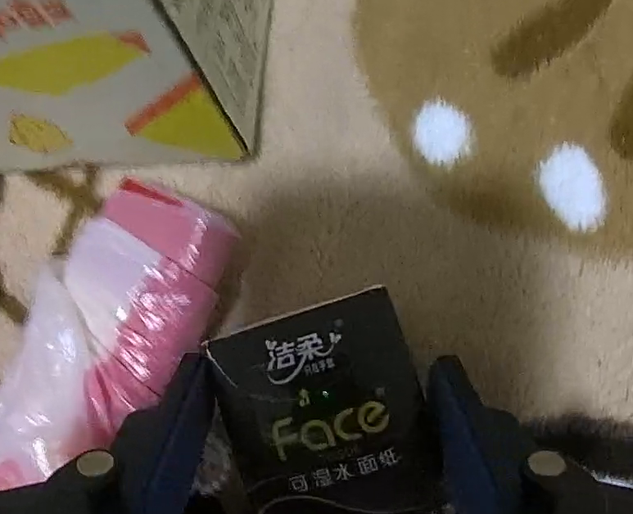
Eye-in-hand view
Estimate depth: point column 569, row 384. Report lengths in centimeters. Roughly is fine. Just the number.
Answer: 13
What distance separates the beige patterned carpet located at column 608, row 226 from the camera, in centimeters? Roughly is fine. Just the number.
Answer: 14
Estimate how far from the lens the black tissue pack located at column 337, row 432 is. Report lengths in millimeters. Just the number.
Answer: 108
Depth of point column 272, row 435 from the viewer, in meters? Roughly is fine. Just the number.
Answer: 0.11
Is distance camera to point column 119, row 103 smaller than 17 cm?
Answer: yes
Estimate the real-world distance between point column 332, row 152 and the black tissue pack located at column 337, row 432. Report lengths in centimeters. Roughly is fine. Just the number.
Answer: 9
